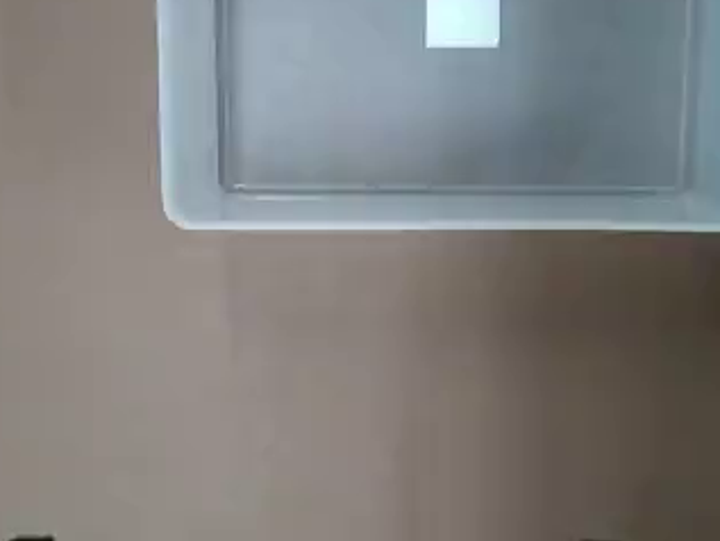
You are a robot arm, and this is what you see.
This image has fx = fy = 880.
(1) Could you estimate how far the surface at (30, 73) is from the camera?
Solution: The camera is 56.0 centimetres from the surface at (30, 73).
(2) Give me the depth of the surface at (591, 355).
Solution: 57.6 centimetres, roughly.
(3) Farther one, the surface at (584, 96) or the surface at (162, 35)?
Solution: It's the surface at (584, 96).
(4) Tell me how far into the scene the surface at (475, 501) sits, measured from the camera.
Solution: It's roughly 59.2 centimetres from the lens.
